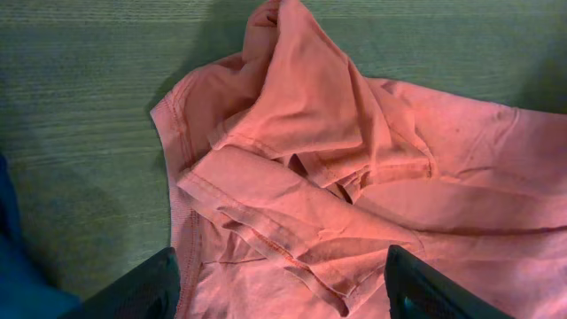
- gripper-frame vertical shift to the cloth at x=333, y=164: 0.03 metres down.
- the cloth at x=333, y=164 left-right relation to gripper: Right.
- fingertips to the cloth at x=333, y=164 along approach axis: 0.14 metres.
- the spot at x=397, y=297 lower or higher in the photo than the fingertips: Lower.
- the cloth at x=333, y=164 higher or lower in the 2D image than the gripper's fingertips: Higher.
